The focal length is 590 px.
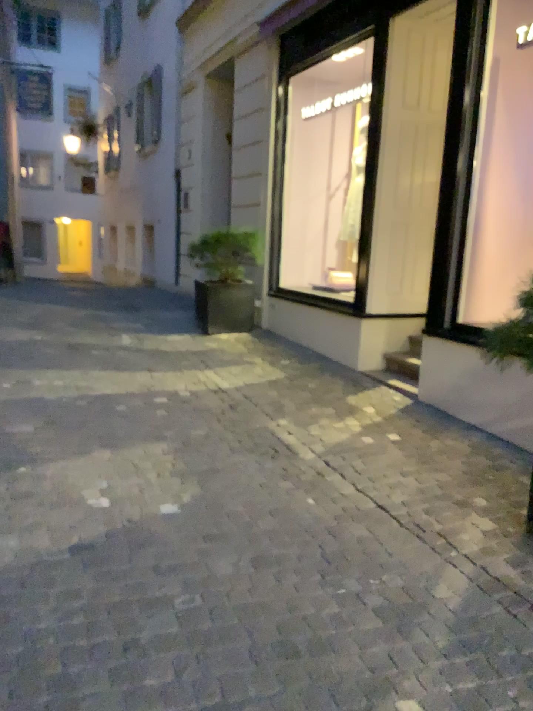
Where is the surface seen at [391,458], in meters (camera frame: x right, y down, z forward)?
(0.79, 0.69, 3.70)

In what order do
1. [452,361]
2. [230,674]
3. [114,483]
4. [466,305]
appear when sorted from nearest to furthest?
[230,674], [114,483], [452,361], [466,305]

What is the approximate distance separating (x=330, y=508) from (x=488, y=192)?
292cm

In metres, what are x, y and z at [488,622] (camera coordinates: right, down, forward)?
(0.85, 1.05, 2.26)

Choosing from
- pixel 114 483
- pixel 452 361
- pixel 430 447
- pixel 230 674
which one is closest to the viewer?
pixel 230 674

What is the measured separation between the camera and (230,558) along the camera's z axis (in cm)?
244

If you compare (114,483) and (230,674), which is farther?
(114,483)

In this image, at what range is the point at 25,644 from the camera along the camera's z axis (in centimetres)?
181

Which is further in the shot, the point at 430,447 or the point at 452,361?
the point at 452,361

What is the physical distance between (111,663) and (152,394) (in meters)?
2.85

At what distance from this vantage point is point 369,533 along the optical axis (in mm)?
2805

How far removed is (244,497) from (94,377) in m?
2.29

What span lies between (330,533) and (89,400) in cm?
220

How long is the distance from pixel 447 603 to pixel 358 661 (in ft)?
1.89

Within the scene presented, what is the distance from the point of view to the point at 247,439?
152 inches

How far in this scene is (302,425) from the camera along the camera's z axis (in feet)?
13.8

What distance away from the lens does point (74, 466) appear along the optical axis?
3.09 meters

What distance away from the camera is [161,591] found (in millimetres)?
2150

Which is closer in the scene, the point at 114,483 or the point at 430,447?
the point at 114,483

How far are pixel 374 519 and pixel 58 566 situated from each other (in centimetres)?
150

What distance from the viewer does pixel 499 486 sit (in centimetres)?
337

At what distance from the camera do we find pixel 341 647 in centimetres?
200

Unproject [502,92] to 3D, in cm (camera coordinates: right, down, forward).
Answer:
(178, -192, 447)
